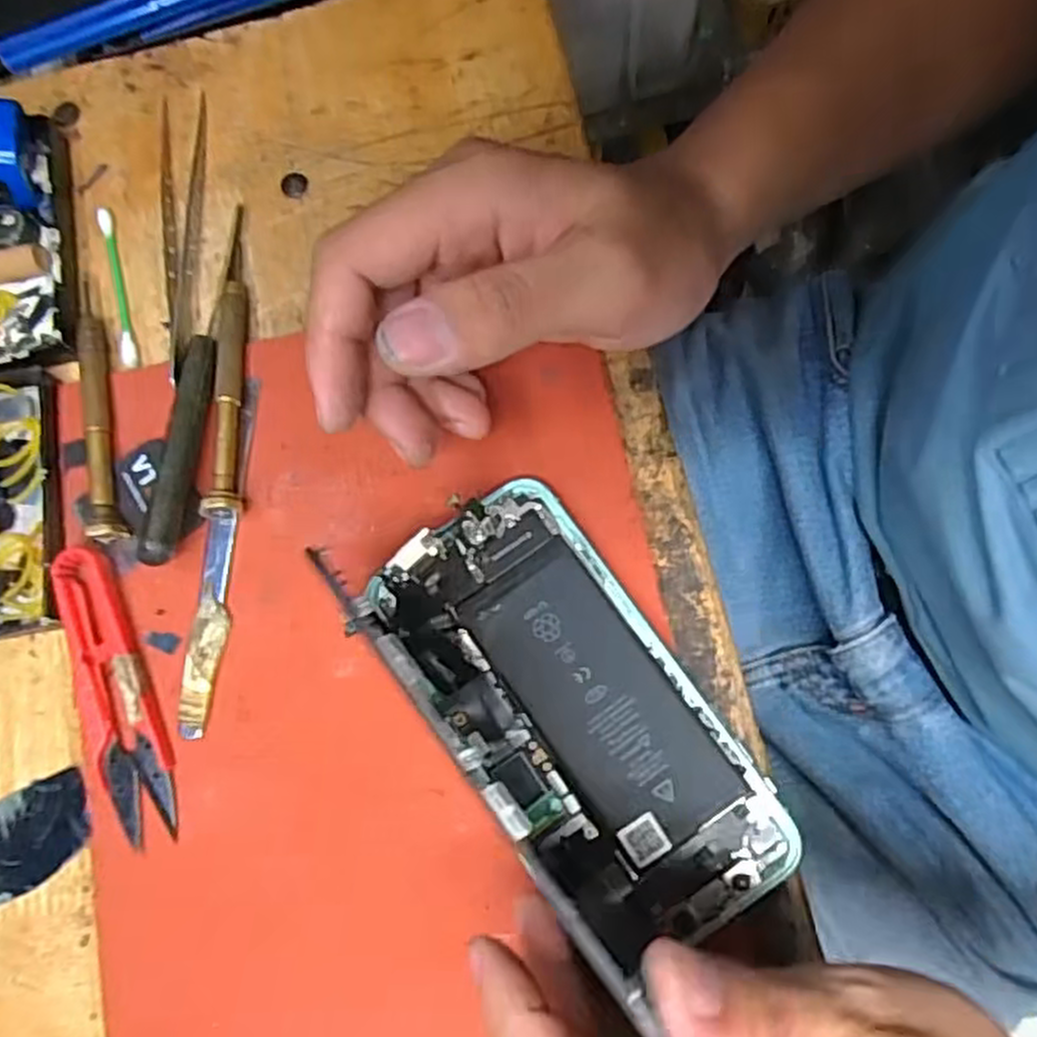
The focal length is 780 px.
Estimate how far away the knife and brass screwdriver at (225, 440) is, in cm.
27.9
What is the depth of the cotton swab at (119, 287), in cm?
30.3
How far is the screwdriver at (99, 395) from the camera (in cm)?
28.7
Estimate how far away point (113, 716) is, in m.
0.26
